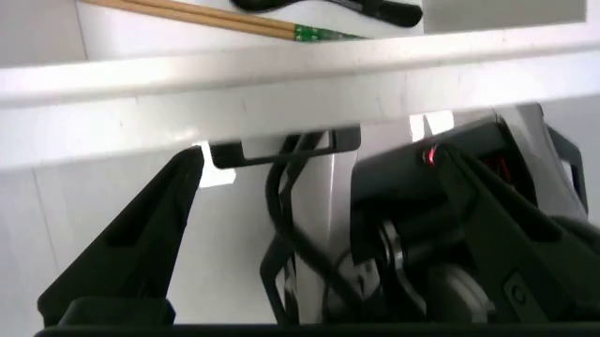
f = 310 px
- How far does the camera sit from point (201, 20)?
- approx. 24.8 cm
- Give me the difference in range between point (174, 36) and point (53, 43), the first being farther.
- approx. 4.6 cm
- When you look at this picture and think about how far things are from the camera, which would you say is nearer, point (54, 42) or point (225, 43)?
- point (54, 42)
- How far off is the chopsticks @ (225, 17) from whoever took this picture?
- approx. 25.0 cm
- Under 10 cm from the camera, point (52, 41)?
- no
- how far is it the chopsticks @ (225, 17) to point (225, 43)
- approx. 2.0 cm
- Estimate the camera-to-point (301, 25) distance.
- approx. 26.2 cm
